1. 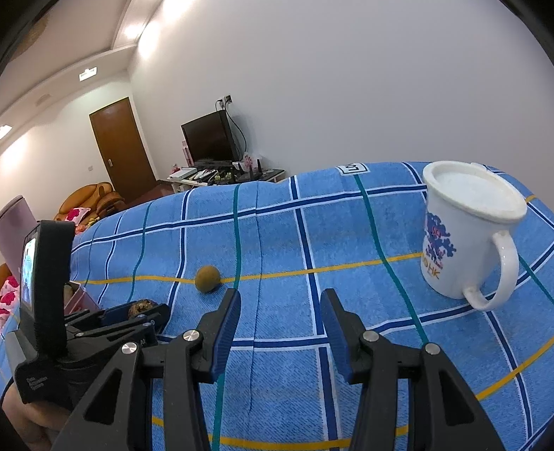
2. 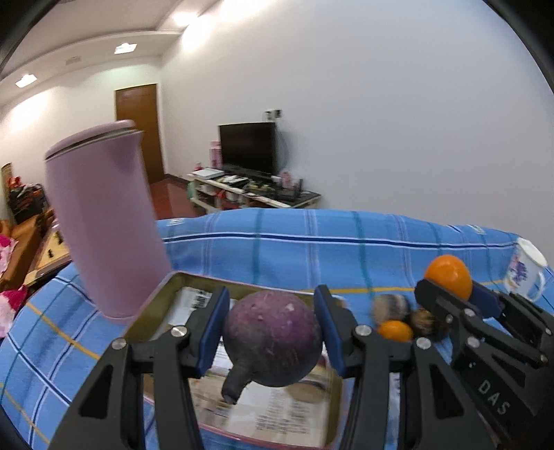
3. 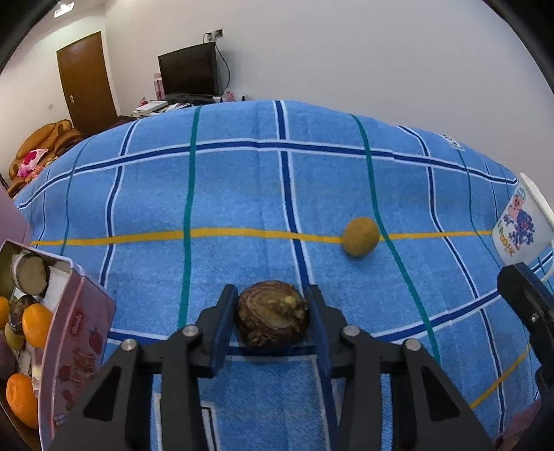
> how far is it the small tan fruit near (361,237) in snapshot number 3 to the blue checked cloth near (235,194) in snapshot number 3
About 0.100 metres apart.
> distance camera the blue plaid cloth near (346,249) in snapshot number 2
0.297 metres or so.
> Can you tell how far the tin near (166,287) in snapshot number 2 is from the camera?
It's about 0.220 metres away.
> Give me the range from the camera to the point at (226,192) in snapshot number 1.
0.278 metres from the camera.
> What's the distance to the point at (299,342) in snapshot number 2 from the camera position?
Depth: 0.081 metres.
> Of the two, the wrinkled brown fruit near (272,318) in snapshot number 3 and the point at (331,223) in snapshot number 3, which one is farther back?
Farther: the point at (331,223) in snapshot number 3
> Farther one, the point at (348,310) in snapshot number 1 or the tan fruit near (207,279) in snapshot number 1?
Probably the tan fruit near (207,279) in snapshot number 1.
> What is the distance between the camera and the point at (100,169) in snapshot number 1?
Depth: 3.022 metres.
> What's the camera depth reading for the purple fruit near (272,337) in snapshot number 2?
Estimated at 0.079 metres.
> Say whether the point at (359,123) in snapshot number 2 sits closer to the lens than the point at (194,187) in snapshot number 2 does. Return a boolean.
true
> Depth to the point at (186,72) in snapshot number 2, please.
About 2.261 metres.
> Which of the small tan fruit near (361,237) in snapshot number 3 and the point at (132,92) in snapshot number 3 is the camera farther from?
The more distant is the point at (132,92) in snapshot number 3.
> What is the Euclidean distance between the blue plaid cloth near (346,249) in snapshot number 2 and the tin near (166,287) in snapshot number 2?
0.248 metres
